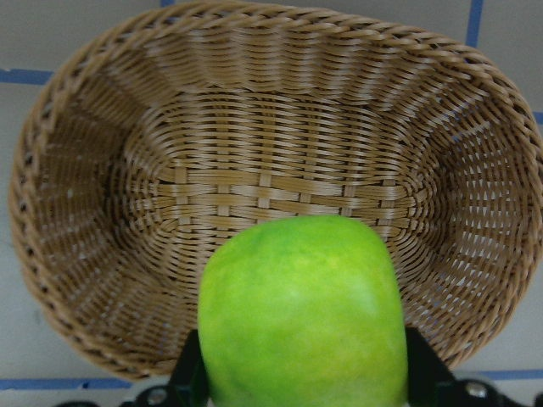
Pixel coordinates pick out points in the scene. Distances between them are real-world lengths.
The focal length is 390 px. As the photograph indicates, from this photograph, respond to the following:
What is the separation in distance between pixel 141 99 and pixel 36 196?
0.091 metres

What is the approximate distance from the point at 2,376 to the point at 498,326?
0.379 m

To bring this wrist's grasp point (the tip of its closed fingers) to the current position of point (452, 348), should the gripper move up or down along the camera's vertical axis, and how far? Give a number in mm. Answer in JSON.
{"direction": "down", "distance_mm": 47}

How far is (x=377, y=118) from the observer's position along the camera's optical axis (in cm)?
30.9

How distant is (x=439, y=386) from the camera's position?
112 mm

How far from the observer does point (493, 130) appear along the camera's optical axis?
280 millimetres

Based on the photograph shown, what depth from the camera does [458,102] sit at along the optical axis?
0.912 feet

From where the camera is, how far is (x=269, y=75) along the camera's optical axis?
27.8 cm

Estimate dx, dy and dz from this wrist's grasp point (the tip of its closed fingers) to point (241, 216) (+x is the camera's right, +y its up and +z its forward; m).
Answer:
(-0.036, 0.048, 0.145)

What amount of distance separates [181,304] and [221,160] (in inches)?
4.53

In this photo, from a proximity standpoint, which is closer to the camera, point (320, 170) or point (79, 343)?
point (79, 343)

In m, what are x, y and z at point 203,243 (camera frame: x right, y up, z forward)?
(-0.054, -0.031, 0.303)

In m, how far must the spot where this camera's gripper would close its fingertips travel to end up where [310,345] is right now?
0.020

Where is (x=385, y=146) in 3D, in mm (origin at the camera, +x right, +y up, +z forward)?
(88, 45, 311)

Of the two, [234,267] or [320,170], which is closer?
[234,267]

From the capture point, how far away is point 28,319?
0.994 ft

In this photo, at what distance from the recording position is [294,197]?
30.7 centimetres

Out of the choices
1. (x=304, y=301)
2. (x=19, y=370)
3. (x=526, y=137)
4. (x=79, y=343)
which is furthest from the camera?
(x=19, y=370)

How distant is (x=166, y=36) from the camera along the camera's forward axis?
8.98 inches

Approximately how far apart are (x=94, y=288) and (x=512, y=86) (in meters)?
0.309

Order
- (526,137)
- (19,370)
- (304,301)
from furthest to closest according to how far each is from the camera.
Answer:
(19,370), (526,137), (304,301)

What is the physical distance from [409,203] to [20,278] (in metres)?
0.308

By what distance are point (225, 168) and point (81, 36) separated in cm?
13.5

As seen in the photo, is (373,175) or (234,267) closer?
(234,267)

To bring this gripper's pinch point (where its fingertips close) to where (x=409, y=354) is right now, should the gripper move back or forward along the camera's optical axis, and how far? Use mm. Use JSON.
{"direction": "back", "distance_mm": 24}

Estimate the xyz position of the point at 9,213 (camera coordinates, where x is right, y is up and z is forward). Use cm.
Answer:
(-15.2, -0.6, 22.6)

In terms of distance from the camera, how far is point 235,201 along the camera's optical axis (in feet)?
0.987
